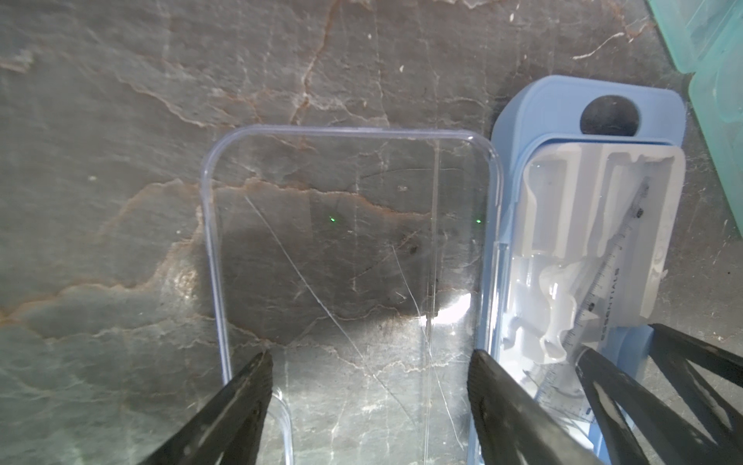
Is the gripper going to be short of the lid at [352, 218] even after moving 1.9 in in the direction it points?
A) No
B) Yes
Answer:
A) No
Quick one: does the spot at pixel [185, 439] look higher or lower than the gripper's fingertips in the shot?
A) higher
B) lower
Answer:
B) lower
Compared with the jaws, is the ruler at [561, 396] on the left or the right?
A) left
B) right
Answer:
B) right
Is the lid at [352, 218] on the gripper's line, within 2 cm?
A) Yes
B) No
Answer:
B) No
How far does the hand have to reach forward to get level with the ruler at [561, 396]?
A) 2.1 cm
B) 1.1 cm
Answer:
A) 2.1 cm
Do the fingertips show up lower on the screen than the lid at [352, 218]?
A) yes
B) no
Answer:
A) yes
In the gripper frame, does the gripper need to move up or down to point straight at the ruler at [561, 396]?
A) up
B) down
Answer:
B) down
